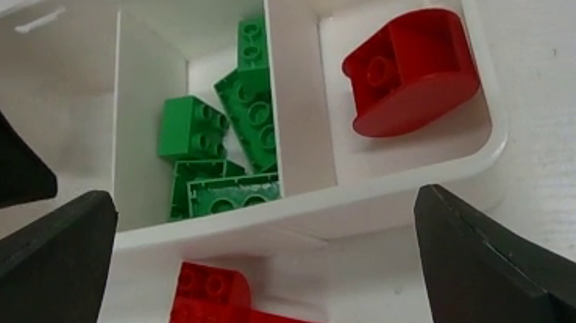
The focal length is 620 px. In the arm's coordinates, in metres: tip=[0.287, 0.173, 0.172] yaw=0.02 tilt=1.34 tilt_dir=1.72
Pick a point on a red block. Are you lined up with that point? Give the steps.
Red block: pixel (412, 70)
Going straight down, the gripper lands at: (435, 291)
Gap right in the picture ≈ 0.016 m, ignoring height (the point only appears left of the landing spot because of the viewpoint)
Gap up in the picture ≈ 0.078 m
Picture right, in the arm's axes = (cos(yaw), sin(yaw)) = (cos(0.02), sin(0.02)) = (1.000, 0.020)
Picture up, in the arm's axes = (-sin(yaw), cos(yaw)) = (-0.020, 1.000)
Move = gap right * picture right + gap up * picture up = 0.016 * (1.000, 0.020) + 0.078 * (-0.020, 1.000) = (0.014, 0.078) m
Target = tip + move = (0.287, 0.173) + (0.014, 0.078) = (0.301, 0.251) m
Length of the move = sqrt(0.014^2 + 0.078^2) = 0.079 m
Lined up (within 0.02 m)? 0.079 >= 0.02, so no
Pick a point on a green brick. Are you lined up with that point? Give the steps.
Green brick: pixel (194, 128)
Going straight down, the gripper lands at: (435, 291)
Gap right in the picture ≈ -0.103 m
Gap up in the picture ≈ 0.083 m
Picture right, in the arm's axes = (cos(yaw), sin(yaw)) = (cos(0.02), sin(0.02)) = (1.000, 0.020)
Picture up, in the arm's axes = (-sin(yaw), cos(yaw)) = (-0.020, 1.000)
Move = gap right * picture right + gap up * picture up = -0.103 * (1.000, 0.020) + 0.083 * (-0.020, 1.000) = (-0.105, 0.081) m
Target = tip + move = (0.287, 0.173) + (-0.105, 0.081) = (0.182, 0.254) m
Length of the move = sqrt((-0.105)^2 + 0.081^2) = 0.133 m
Lined up (within 0.02 m)? 0.133 >= 0.02, so no
